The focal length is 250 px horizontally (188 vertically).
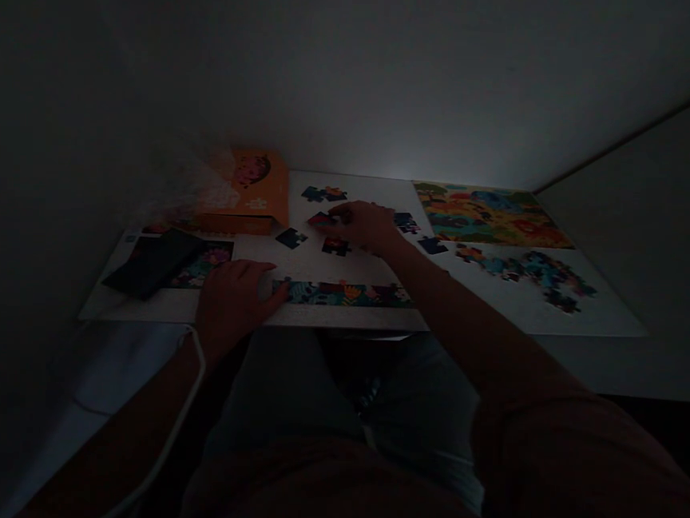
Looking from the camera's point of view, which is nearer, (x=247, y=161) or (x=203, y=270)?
(x=203, y=270)

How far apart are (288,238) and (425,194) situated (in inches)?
14.29

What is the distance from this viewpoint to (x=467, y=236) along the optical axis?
56.8 cm

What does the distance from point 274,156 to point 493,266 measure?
1.623 ft

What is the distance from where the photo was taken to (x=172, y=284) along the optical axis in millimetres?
310

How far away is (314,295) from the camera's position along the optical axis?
0.379 meters

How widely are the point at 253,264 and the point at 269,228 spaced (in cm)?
11.7

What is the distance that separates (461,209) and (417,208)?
108 mm

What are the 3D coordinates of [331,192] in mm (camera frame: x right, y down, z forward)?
(-31, -185, 529)

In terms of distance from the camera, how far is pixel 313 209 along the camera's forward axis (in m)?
0.482

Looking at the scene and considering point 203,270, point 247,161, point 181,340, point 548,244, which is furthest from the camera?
point 548,244

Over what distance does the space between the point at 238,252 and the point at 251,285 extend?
113 mm

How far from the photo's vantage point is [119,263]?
29.8 centimetres

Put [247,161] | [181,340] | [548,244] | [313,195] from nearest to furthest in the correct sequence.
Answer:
[181,340] < [247,161] < [313,195] < [548,244]

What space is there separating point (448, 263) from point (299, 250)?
27.6 centimetres

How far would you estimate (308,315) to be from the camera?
35.8 centimetres

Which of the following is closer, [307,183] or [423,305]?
[423,305]

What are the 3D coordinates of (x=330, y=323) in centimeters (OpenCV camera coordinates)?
(-2.2, 12.3, 36.7)

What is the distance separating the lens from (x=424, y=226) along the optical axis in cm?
54.7

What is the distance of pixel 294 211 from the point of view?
18.21 inches

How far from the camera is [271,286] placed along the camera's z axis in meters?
0.362

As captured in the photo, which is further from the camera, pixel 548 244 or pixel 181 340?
pixel 548 244

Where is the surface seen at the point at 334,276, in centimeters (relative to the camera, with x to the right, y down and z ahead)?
(-2.0, 3.7, 41.2)
